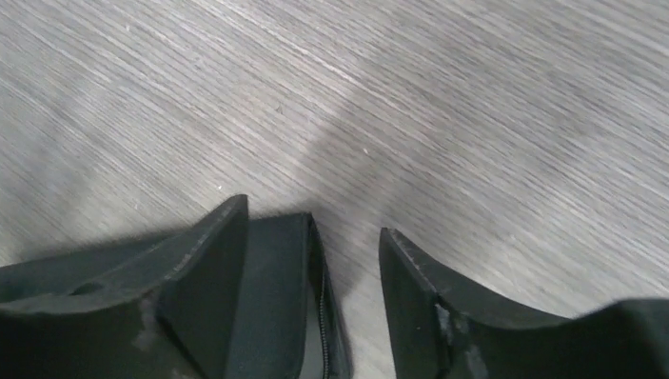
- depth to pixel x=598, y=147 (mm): 168
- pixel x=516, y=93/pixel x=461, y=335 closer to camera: pixel x=461, y=335
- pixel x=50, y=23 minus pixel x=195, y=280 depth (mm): 129
